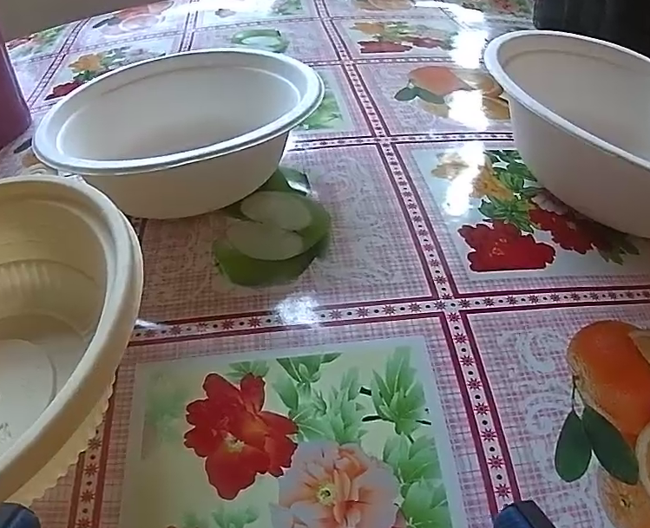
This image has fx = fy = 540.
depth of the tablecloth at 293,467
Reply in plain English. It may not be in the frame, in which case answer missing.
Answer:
The tablecloth at 293,467 sits about 14.6 centimeters away.
